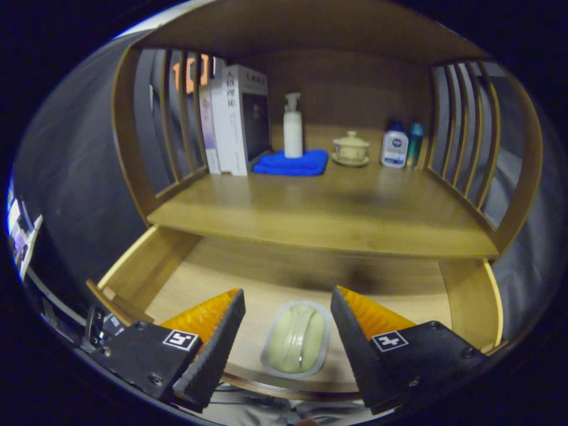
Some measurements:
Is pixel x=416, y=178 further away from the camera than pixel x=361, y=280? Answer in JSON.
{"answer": true}

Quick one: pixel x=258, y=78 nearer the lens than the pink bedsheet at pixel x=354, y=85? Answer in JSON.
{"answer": null}

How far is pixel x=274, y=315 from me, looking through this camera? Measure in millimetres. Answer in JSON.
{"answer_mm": 217}

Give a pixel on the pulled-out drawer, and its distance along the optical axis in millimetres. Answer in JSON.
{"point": [157, 266], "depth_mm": 251}

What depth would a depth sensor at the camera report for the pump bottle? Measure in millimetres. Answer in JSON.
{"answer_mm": 394}

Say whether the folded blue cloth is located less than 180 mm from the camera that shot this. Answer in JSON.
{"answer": false}

